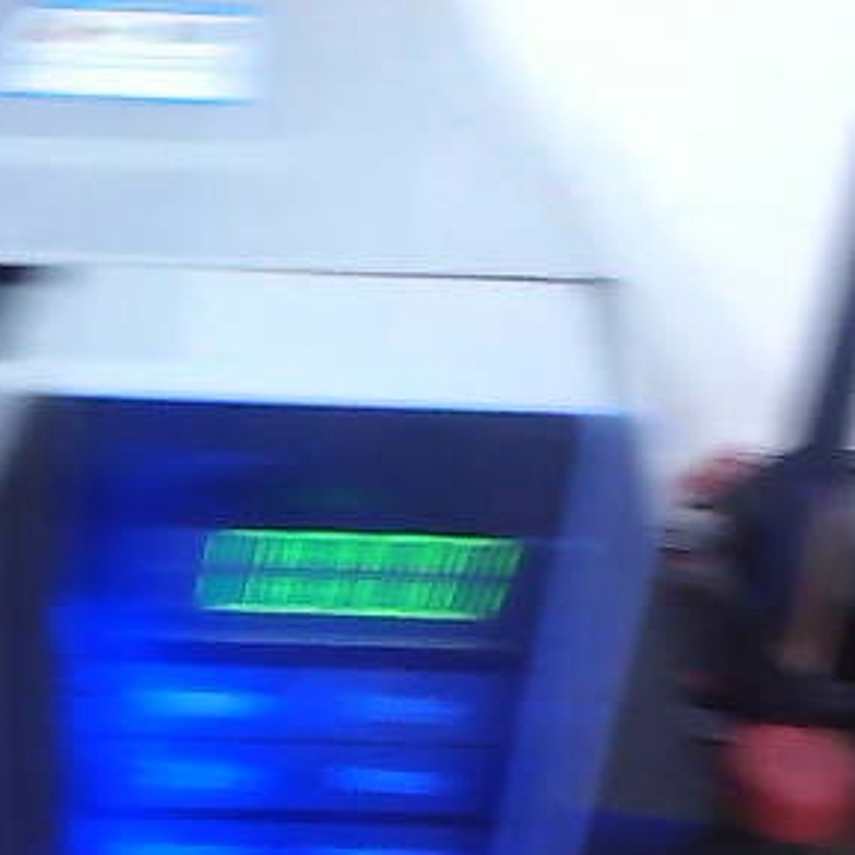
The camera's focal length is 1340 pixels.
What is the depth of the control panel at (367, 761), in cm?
19.8
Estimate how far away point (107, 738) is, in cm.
19.7
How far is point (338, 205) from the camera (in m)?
0.219
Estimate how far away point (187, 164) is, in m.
0.231
